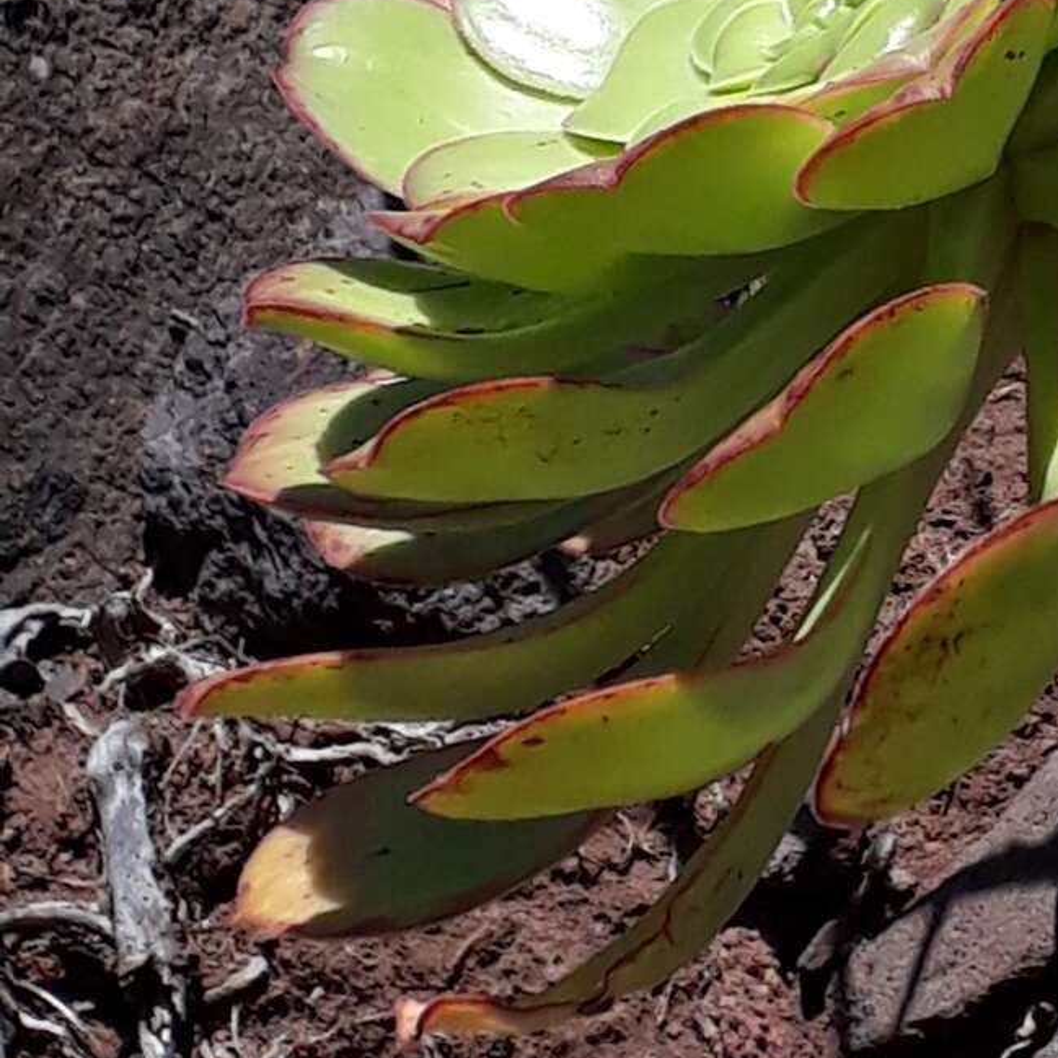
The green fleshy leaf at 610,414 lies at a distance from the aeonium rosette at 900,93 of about 4.6 cm.
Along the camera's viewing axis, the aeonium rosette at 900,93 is 38.9 cm out.
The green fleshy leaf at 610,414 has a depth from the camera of 40.4 cm.
